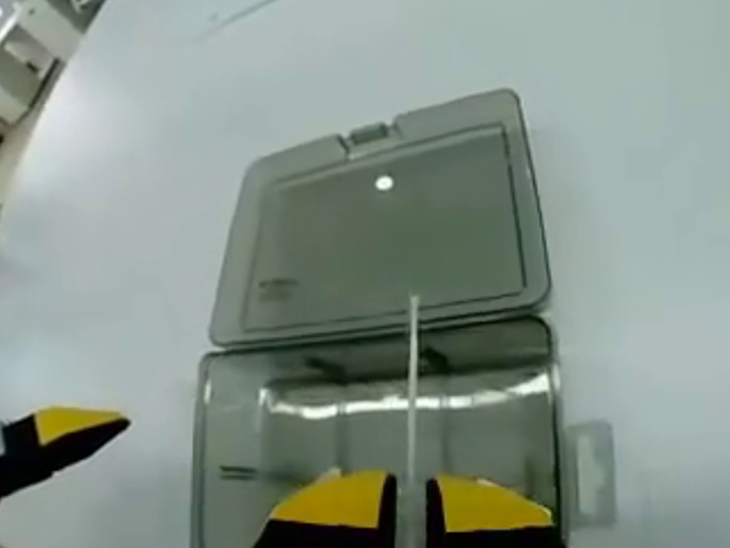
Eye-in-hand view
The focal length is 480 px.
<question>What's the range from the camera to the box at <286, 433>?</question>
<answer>9.3 inches.</answer>
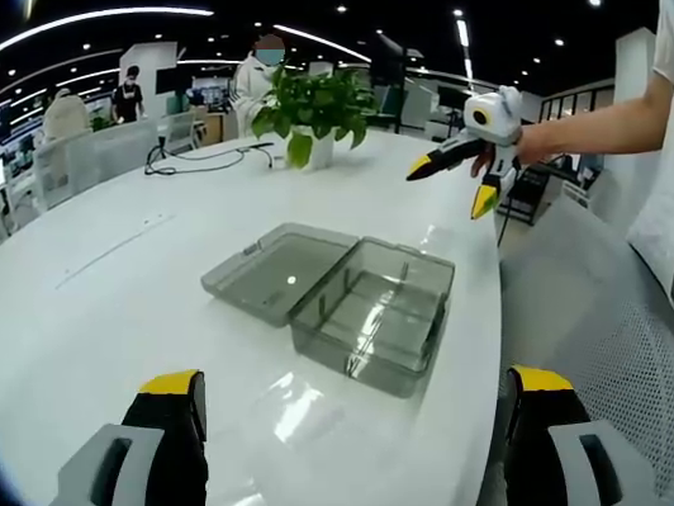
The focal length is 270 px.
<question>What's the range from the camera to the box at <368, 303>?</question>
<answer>11.3 inches.</answer>
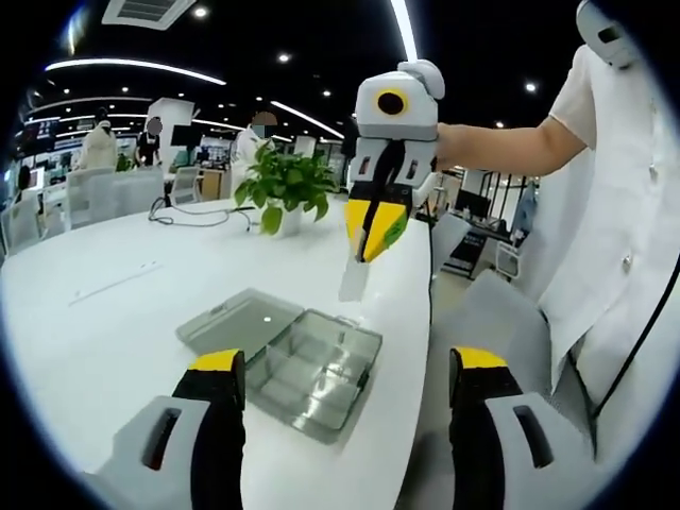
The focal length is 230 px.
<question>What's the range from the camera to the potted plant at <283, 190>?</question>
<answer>25.5 inches.</answer>
